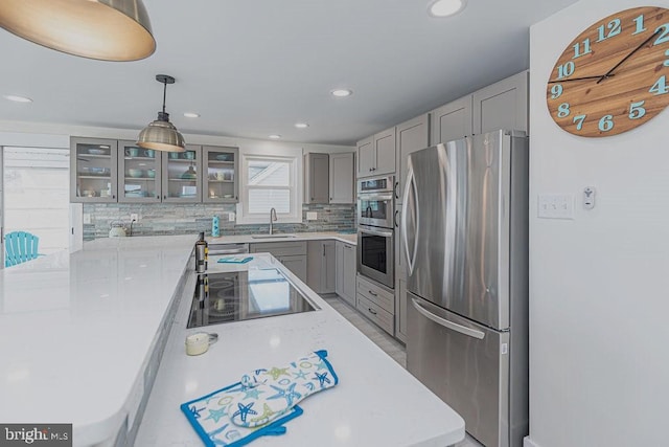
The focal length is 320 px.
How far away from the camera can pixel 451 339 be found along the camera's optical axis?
6.11 feet

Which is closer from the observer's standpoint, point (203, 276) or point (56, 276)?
point (56, 276)

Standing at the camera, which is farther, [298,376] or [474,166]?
[474,166]

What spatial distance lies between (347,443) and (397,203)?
240 cm

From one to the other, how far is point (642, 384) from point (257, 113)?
10.6 ft

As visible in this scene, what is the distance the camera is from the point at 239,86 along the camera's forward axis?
2.43m

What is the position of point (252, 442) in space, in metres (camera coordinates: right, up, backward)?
(-0.17, -0.44, -0.64)

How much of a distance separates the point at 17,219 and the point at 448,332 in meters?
4.76

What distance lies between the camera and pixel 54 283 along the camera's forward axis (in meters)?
1.06

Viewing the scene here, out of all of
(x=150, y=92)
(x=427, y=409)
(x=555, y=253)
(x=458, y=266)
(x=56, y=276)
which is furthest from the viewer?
(x=150, y=92)

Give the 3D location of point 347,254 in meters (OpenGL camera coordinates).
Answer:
(0.17, -0.40, -4.03)

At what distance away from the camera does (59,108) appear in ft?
9.72

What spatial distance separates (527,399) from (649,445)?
518 millimetres

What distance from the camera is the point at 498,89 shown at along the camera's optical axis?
1896 mm

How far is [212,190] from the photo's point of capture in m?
4.12

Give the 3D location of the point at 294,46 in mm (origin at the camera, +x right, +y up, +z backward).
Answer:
(-232, 1017, -1826)

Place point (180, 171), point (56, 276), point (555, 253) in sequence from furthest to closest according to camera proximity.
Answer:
point (180, 171) > point (555, 253) > point (56, 276)

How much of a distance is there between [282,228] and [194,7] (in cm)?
335

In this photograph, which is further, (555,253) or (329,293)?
(329,293)

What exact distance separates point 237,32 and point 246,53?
233mm

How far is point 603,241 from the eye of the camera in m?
1.31

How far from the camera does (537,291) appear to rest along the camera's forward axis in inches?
61.6

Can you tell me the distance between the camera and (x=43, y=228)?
12.4ft
